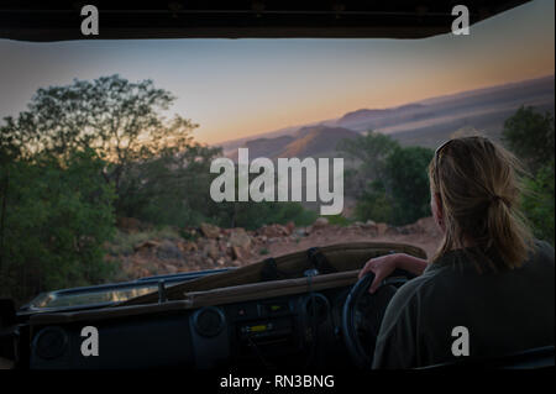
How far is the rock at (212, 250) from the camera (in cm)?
558.6
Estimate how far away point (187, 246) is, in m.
5.520
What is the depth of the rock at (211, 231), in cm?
559.0
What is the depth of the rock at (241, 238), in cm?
566.8
